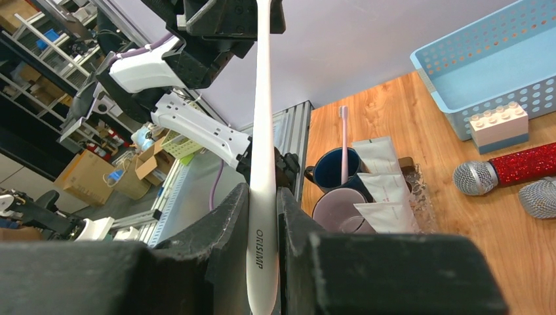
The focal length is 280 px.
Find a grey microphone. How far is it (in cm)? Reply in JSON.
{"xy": [537, 193], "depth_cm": 33.8}
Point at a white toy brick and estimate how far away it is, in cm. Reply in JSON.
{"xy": [501, 124], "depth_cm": 40.3}
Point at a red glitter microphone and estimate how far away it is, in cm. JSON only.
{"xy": [526, 165], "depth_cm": 36.9}
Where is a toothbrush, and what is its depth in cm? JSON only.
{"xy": [261, 266], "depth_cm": 12.6}
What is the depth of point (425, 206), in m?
0.383
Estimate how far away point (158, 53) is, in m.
0.402
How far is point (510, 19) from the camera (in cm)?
51.3
